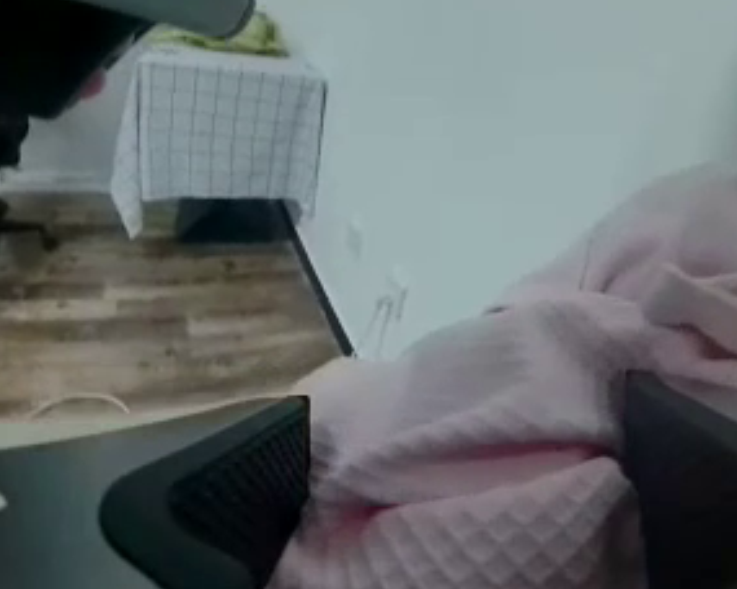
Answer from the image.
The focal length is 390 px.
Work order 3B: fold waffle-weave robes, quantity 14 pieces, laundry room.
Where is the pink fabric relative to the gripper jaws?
The pink fabric is between the two gripper jaws.

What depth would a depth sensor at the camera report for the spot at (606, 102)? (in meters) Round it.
Around 0.37 m.

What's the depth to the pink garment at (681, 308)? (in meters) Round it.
Around 0.07 m.

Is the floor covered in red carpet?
No, it's brown wood-look flooring.

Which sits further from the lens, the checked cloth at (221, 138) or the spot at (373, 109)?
The checked cloth at (221, 138).

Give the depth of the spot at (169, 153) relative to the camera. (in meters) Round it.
Around 1.13 m.

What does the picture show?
A gripper's dark jaws are around a crumpled pale pink textured cloth in a room with a wooden floor, a pale wall and a small table draped in a checked cloth.

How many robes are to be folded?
The work order calls for 14 robes to be folded.

